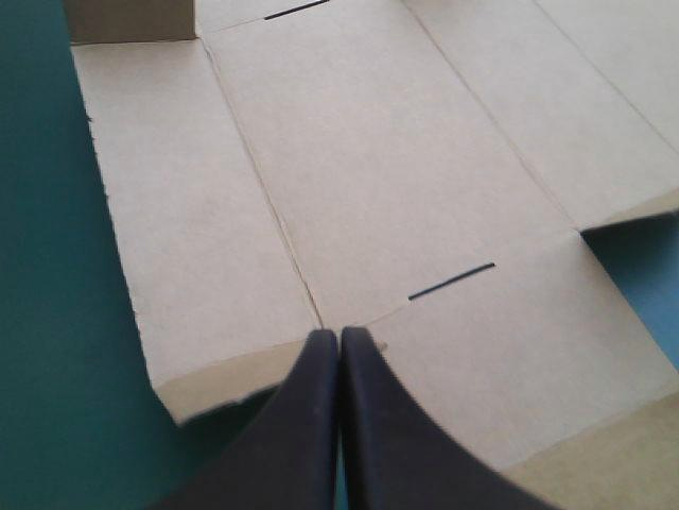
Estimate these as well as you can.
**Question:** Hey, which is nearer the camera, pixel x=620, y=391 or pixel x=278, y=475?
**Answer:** pixel x=278, y=475

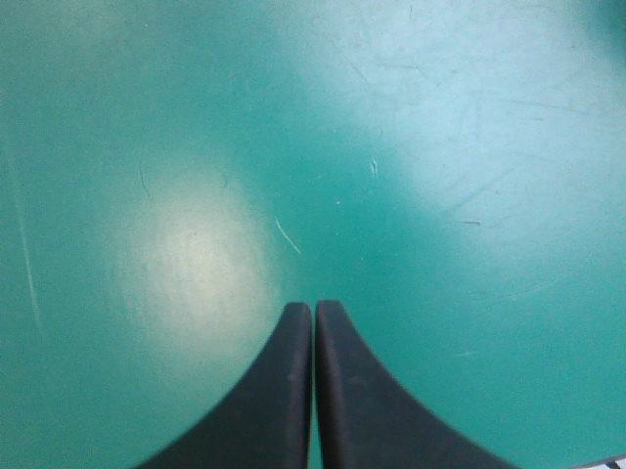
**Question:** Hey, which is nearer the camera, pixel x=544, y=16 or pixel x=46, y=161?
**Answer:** pixel x=544, y=16

